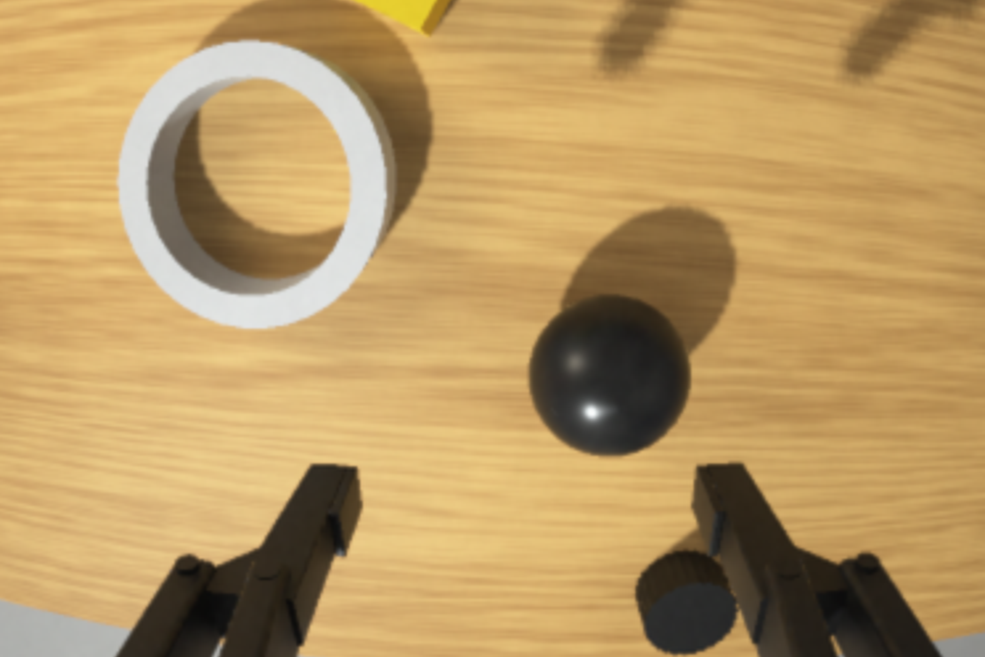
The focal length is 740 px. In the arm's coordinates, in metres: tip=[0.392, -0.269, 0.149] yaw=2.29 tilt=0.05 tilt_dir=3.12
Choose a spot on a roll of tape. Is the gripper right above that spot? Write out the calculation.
Roll of tape: at (165, 218)
Spot straight below the gripper: (515, 316)
Gap right in the picture ≈ -0.129 m
Gap up in the picture ≈ 0.042 m
Picture right, in the arm's axes = (cos(yaw), sin(yaw)) = (cos(2.29), sin(2.29)) = (-0.659, 0.752)
Picture up, in the arm's axes = (-sin(yaw), cos(yaw)) = (-0.752, -0.659)
Move = gap right × picture right + gap up × picture up = -0.129 × (-0.659, 0.752) + 0.042 × (-0.752, -0.659) = (0.053, -0.125) m
New position = tip + move = (0.392, -0.269) + (0.053, -0.125) = (0.445, -0.394) m
Distance to move = √(0.053² + (-0.125)²) = 0.136 m
Lined up (within 0.02 m)? 0.136 ≥ 0.02, so no
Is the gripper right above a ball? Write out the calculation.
Ball: at (610, 374)
Spot straight below the gripper: (515, 316)
Gap right in the picture ≈ 0.029 m
Gap up in the picture ≈ -0.002 m
Picture right, in the arm's axes = (cos(yaw), sin(yaw)) = (cos(2.29), sin(2.29)) = (-0.659, 0.752)
Picture up, in the arm's axes = (-sin(yaw), cos(yaw)) = (-0.752, -0.659)
Move = gap right × picture right + gap up × picture up = 0.029 × (-0.659, 0.752) + (-0.002) × (-0.752, -0.659) = (-0.018, 0.023) m
New position = tip + move = (0.392, -0.269) + (-0.018, 0.023) = (0.374, -0.246) m
Distance to move = √((-0.018)² + 0.023²) = 0.029 m
Lined up (within 0.02 m)? 0.029 ≥ 0.02, so no
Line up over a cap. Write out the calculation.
Cap: at (684, 602)
Spot straight below the gripper: (515, 316)
Gap right in the picture ≈ 0.069 m
Gap up in the picture ≈ -0.118 m
Picture right, in the arm's axes = (cos(yaw), sin(yaw)) = (cos(2.29), sin(2.29)) = (-0.659, 0.752)
Picture up, in the arm's axes = (-sin(yaw), cos(yaw)) = (-0.752, -0.659)
Move = gap right × picture right + gap up × picture up = 0.069 × (-0.659, 0.752) + (-0.118) × (-0.752, -0.659) = (0.043, 0.130) m
New position = tip + move = (0.392, -0.269) + (0.043, 0.130) = (0.435, -0.139) m
Distance to move = √(0.043² + 0.130²) = 0.137 m
Lined up before moving (within 0.02 m)? 0.137 ≥ 0.02, so no
